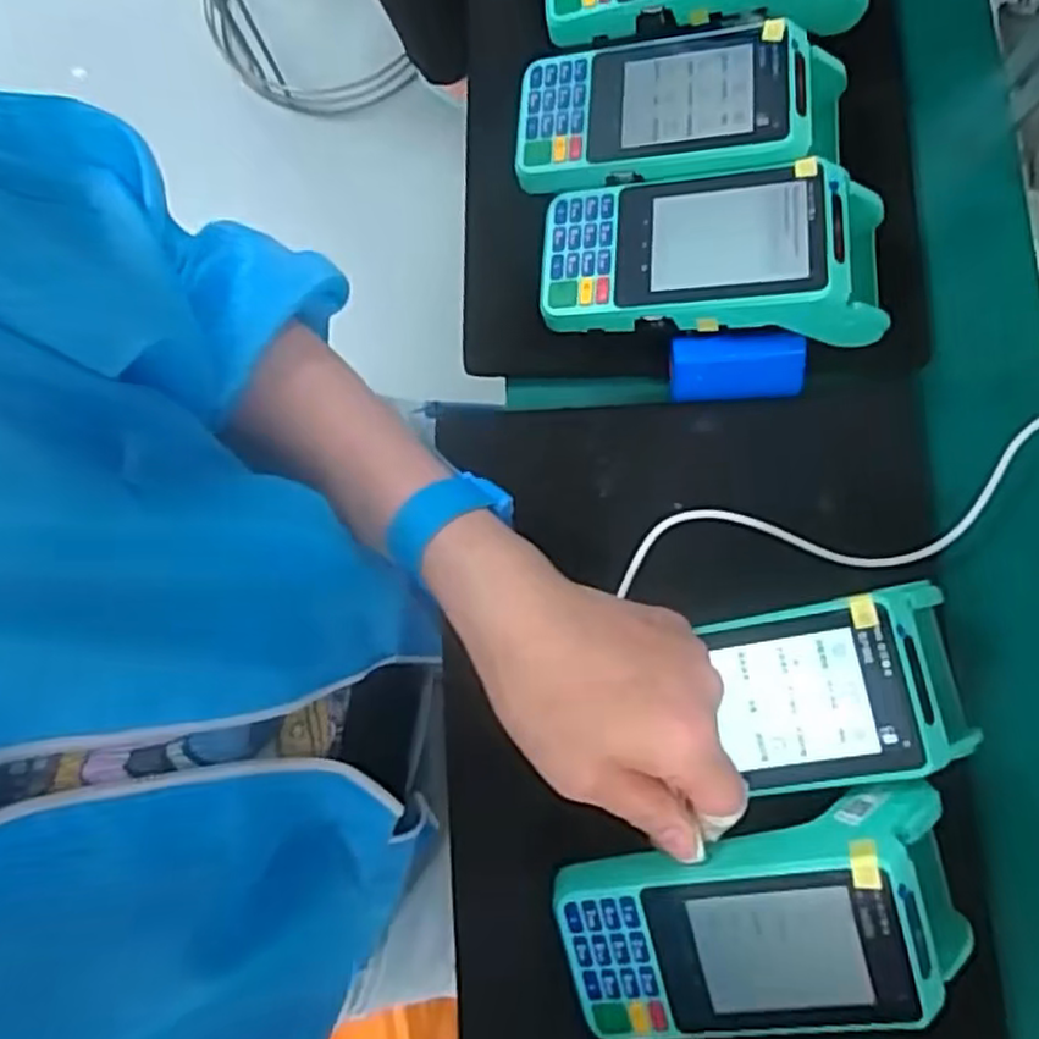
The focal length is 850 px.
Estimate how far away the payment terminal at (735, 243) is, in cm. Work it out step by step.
Edge pixels: (543, 238), (876, 256)
True size ≈ 16.9 cm
Apparent size = √((876 − 543)² + (256 − 238)²) = 333 px
Depth = focal length × true size / apparent size = 850 × 16.9 / 333 = 43.1 cm
